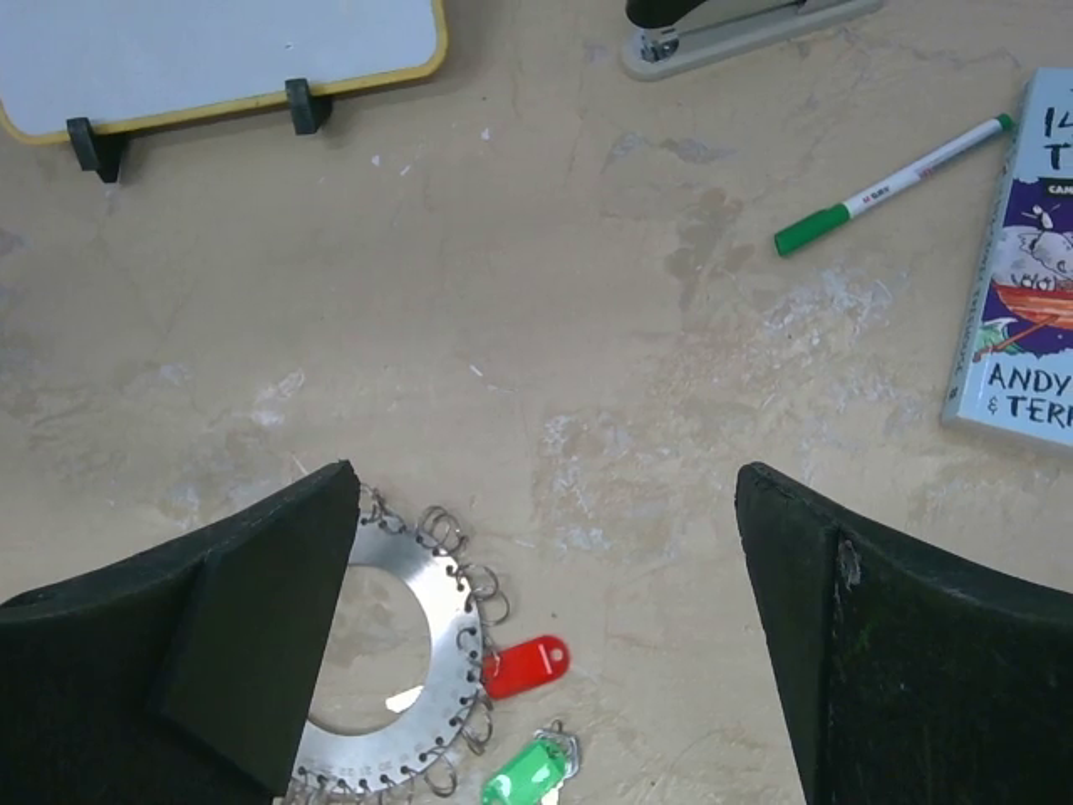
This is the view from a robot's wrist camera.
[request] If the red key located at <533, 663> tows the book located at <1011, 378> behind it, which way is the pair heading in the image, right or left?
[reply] left
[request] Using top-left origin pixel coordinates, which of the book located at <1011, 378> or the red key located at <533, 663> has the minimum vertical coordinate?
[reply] the book
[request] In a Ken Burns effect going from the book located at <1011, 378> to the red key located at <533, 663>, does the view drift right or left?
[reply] left
